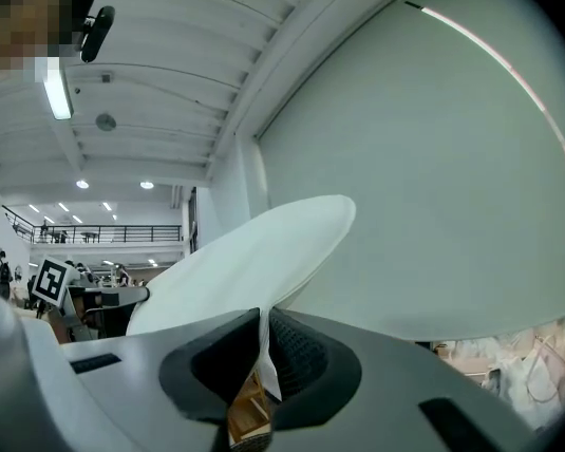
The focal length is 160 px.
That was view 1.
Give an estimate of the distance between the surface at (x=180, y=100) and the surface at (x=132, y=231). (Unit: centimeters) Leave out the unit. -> 668.5
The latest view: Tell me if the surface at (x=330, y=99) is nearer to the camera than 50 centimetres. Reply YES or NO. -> NO
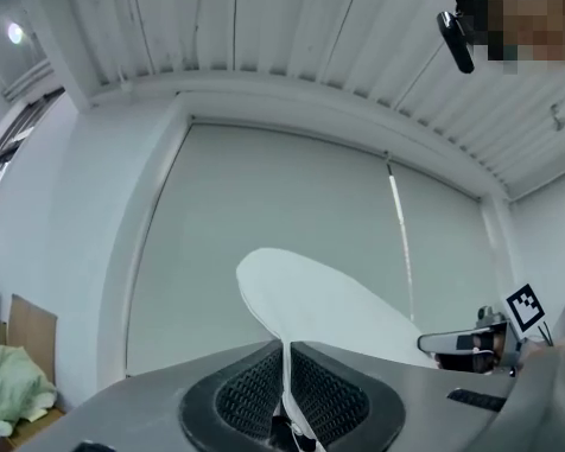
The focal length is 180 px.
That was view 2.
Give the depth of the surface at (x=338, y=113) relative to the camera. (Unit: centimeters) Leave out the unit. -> 131.5
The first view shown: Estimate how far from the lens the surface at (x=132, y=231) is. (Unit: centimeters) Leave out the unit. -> 500.5
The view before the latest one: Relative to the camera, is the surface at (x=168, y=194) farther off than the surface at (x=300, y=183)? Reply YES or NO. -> YES
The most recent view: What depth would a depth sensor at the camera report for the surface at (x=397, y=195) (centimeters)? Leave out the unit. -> 133.4
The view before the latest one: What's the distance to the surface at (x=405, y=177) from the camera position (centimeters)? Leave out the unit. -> 59.8
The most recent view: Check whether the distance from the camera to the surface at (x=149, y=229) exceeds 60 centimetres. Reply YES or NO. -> YES
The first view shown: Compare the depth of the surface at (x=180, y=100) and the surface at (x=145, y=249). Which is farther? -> surface at (x=145, y=249)
